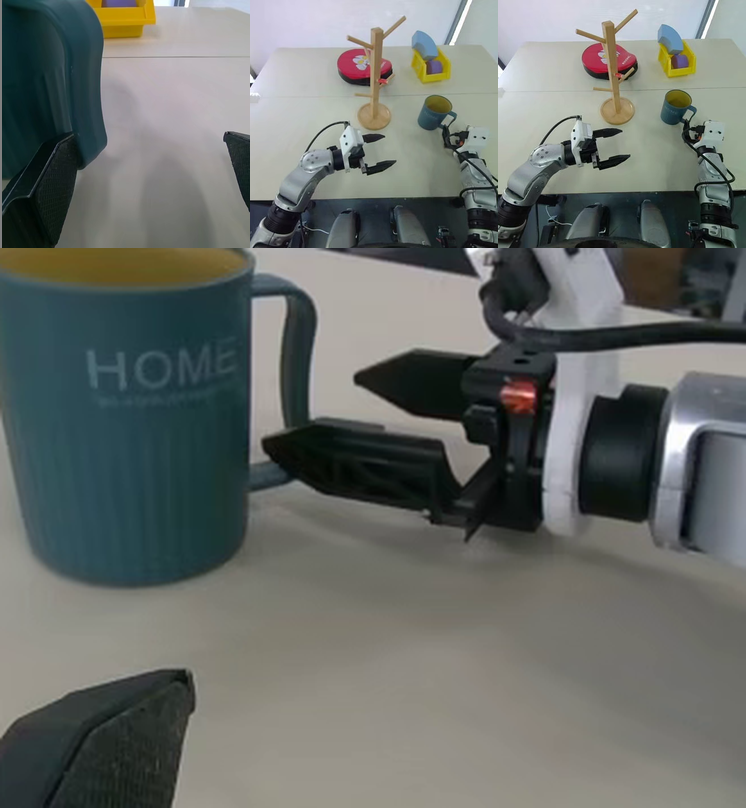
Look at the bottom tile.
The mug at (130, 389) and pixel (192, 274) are 56 millimeters apart.
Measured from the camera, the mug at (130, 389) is 267 millimeters away.
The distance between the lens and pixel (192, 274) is 302 millimeters.
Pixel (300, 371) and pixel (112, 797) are 267 millimeters apart.
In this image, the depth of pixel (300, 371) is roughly 333 millimeters.
